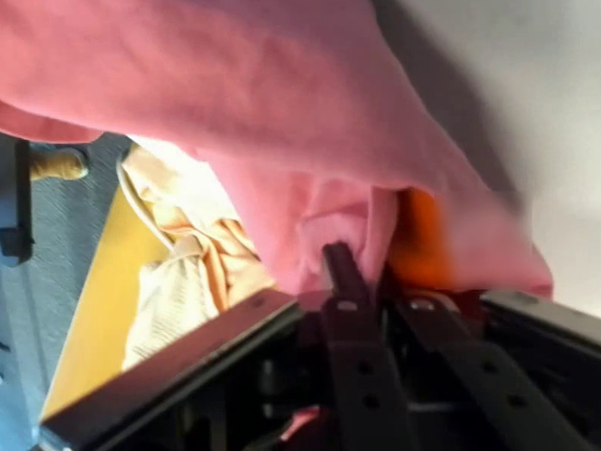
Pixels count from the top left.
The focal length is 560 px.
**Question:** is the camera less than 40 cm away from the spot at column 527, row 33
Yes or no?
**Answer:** yes

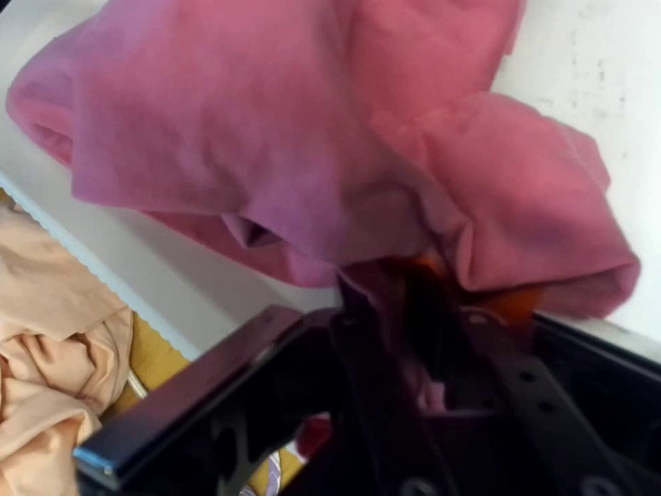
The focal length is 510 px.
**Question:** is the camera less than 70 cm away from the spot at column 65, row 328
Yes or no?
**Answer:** yes

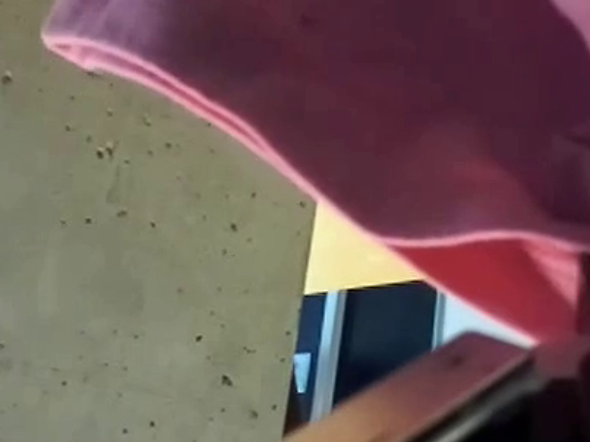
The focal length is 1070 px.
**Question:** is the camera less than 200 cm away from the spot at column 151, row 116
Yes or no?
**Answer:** yes

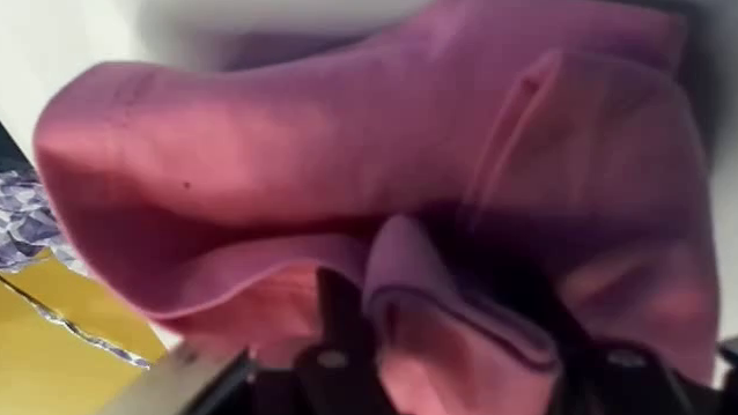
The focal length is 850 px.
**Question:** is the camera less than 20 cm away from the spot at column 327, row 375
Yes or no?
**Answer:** yes

